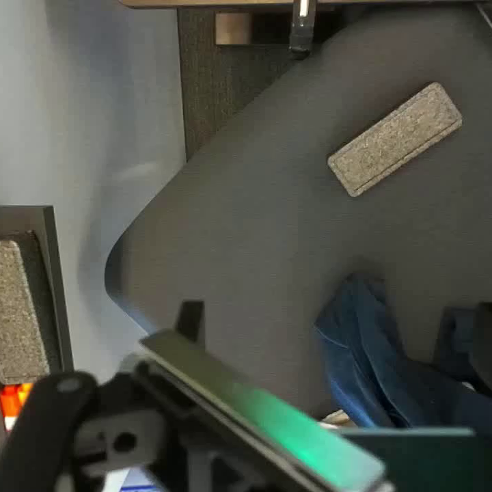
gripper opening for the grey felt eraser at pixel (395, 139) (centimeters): 5.1
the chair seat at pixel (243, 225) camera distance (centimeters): 55.6
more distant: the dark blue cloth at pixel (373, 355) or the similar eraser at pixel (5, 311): dark blue cloth
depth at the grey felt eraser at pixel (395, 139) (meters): 0.507
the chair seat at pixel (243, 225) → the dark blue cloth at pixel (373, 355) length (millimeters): 201
